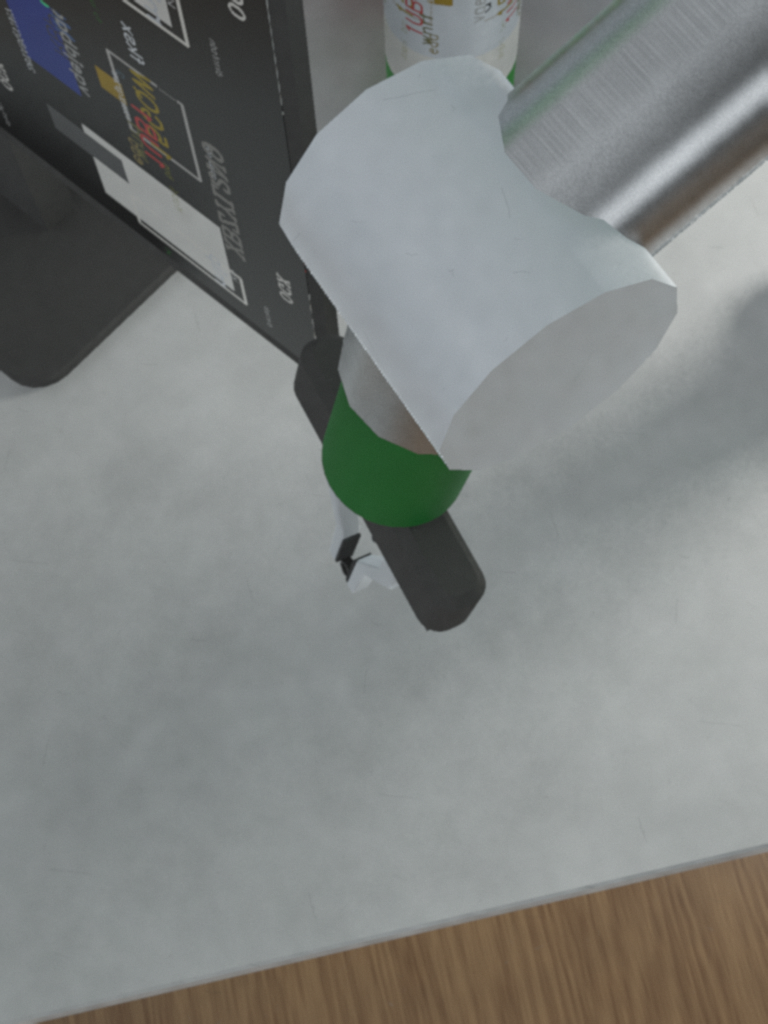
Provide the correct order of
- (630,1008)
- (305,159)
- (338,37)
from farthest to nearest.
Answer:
1. (630,1008)
2. (338,37)
3. (305,159)

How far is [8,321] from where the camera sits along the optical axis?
0.906 meters

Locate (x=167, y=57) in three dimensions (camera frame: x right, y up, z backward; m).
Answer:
(-0.087, 0.183, -0.568)

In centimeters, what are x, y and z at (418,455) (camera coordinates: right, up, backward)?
(1.3, 2.1, -52.7)

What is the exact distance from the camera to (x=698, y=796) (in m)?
0.793

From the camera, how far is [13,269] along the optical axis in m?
0.921

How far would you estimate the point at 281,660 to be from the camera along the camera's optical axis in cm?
82.8

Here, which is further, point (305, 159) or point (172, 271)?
point (172, 271)

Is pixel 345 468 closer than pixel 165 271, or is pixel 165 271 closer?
pixel 345 468

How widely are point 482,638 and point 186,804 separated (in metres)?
0.196

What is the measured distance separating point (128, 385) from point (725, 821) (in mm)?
449

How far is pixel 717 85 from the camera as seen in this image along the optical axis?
421mm

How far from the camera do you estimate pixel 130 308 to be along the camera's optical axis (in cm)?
91.0

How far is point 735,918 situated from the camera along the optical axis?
1.545 metres

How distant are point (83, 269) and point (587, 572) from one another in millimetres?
381

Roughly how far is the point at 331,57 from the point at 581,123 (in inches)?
23.87

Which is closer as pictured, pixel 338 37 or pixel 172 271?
pixel 172 271

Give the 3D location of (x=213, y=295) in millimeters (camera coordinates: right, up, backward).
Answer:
(-92, 117, -759)

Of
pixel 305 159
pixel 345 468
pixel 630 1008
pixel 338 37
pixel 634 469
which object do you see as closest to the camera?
pixel 305 159

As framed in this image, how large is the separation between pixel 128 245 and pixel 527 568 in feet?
1.111

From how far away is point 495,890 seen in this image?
776 mm

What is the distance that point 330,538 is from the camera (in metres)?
0.856

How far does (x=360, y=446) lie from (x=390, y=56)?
471 mm
